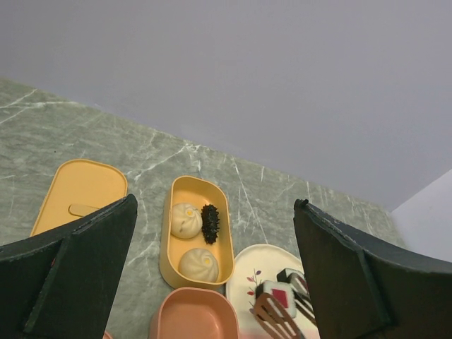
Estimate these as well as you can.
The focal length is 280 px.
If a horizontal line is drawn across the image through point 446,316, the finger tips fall above it.
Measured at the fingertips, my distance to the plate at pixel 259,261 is 36.1 centimetres.
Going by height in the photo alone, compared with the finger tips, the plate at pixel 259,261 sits lower.
